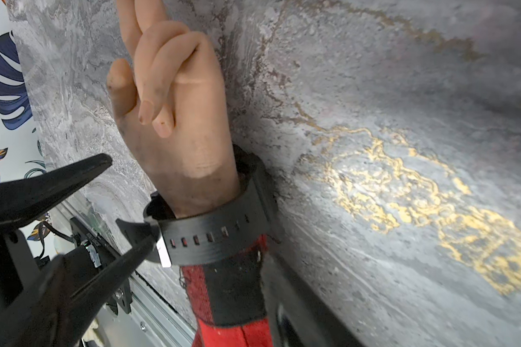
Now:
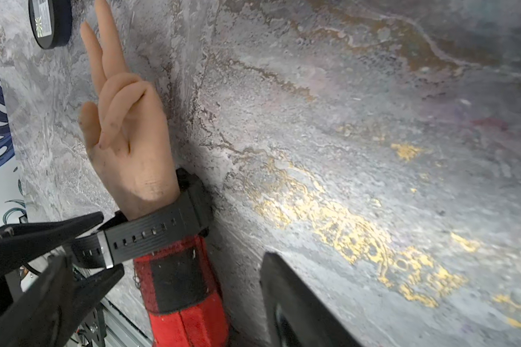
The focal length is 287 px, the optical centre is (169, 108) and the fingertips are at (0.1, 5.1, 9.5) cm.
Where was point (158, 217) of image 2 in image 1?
[218, 218]
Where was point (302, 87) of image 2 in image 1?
[458, 38]
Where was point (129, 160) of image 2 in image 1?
[176, 137]
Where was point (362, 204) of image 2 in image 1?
out of view
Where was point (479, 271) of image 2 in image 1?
out of view
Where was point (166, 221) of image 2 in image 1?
[228, 225]
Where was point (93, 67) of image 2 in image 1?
[123, 15]
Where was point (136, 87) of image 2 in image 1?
[186, 41]
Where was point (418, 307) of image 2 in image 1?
out of view
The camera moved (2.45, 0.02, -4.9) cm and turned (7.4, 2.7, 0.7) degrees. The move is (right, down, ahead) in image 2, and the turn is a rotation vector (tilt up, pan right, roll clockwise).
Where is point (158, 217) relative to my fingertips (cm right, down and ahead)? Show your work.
In image 1: (218, 218)
Lens distortion: small
Without the rotation = (218, 218) rotated by (-7.4, -2.7, -0.7) degrees = (208, 261)
Shift in x = 208 - 158 = 50 px
Pixels from centre = 208 - 169 = 39 px
Depth = (focal length * move right - pixels from centre * move ahead) / shift = (287 * 2.45 - 39 * (-4.9)) / 50 = (703.15 - (-191.1)) / 50 = 894.25 / 50 = 17.9 cm
Right of the camera ~ -0.6 cm
Down from the camera ~ 6.4 cm
From the fingertips = (right, down, depth) - fingertips = (-0.6, 6.4, 17.9) - (0.1, 5.1, 9.5) = (-0.7, 1.3, 8.4) cm
Would closing now pinch that exact spot? no
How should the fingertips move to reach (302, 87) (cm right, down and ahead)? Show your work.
In image 1: (458, 38)
Lens distortion: small
Without the rotation = (458, 38) rotated by (-7.4, -2.7, -0.7) degrees = (425, 75)
Shift in x = 425 - 302 = 123 px
Pixels from centre = 425 - 169 = 256 px
Depth = (focal length * move right - pixels from centre * move ahead) / shift = (287 * 2.45 - 256 * (-4.9)) / 123 = (703.15 - (-1254.4)) / 123 = 1957.55 / 123 = 15.9 cm
Right of the camera = (x - centre x) * depth / focal length = (302 - 169) * 15.9 / 287 = 7.4 cm
Down from the camera = (y - centre y) * depth / focal length = (87 - 108) * 15.9 / 287 = -1.2 cm
From the fingertips = (right, down, depth) - fingertips = (7.4, -1.2, 15.9) - (0.1, 5.1, 9.5) = (7.3, -6.3, 6.4) cm
Would closing now pinch that exact spot? no
